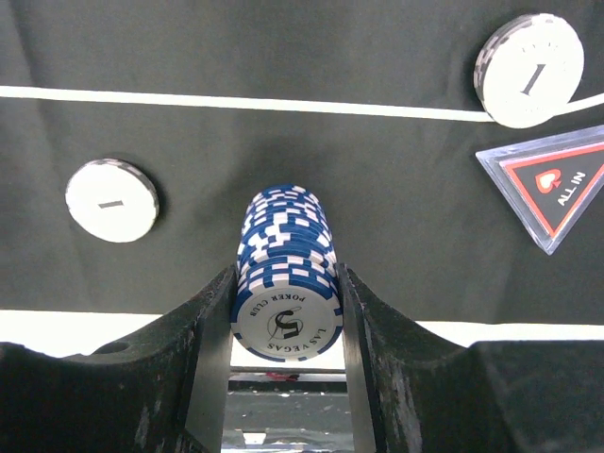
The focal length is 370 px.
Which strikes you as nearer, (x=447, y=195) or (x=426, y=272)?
(x=447, y=195)

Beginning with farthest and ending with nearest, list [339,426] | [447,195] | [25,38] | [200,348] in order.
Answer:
[339,426] > [447,195] > [25,38] > [200,348]

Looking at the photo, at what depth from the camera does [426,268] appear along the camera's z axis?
0.208 metres

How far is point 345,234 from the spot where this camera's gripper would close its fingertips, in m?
0.056

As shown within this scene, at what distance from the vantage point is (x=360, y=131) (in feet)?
0.555

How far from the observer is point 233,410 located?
0.874 feet

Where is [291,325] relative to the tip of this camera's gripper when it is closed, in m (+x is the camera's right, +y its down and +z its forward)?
(0.001, 0.015, -0.016)

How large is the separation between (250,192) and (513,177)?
12.5 centimetres

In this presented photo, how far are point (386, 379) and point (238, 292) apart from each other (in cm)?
7.5

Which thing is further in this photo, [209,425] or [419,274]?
[419,274]

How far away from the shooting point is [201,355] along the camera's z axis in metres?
0.091

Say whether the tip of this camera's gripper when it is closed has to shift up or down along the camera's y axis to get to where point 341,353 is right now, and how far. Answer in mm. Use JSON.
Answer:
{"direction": "down", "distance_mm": 61}

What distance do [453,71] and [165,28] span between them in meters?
0.121

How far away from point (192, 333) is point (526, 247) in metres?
0.189

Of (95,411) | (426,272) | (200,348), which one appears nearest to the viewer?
(95,411)

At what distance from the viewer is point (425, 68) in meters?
0.157

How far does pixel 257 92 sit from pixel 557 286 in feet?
0.666

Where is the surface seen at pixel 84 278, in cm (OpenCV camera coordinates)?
(-12.2, 2.8, 20.3)

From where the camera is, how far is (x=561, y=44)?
142 mm

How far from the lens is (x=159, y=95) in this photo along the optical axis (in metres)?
0.158

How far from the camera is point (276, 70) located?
15.5cm

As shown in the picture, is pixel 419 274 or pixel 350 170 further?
pixel 419 274

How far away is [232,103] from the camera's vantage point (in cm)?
16.1

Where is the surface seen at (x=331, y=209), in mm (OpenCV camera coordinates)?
(14, -10, 188)

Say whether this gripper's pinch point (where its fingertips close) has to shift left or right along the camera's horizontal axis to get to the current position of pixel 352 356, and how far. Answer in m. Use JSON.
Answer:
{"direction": "right", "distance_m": 0.021}

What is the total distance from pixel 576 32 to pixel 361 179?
0.106 m

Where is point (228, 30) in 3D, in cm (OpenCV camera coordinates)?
(-3.0, -7.9, 14.7)
